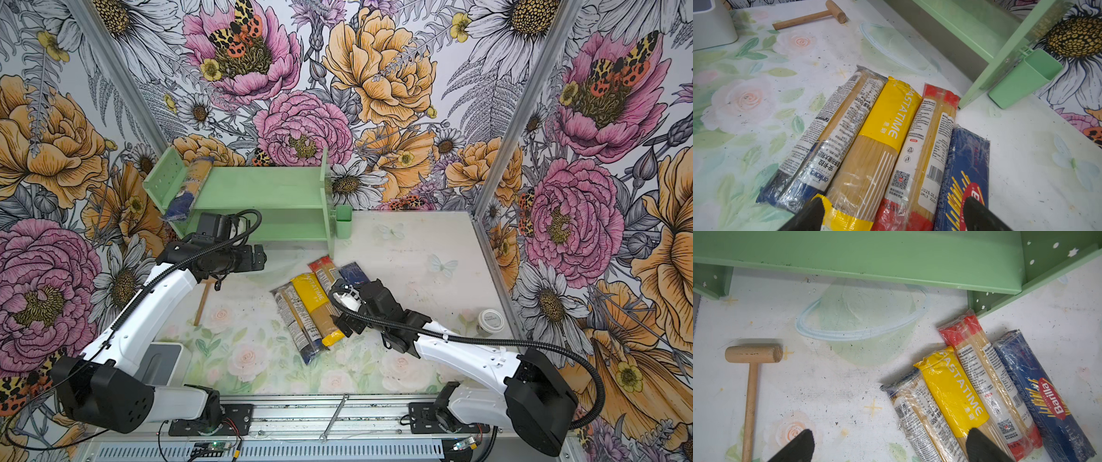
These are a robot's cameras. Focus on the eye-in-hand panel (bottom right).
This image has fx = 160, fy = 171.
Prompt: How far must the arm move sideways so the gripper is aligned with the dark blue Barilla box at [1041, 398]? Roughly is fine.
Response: Right 12in.

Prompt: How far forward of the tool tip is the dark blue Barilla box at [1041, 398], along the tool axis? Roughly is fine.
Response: 7in.

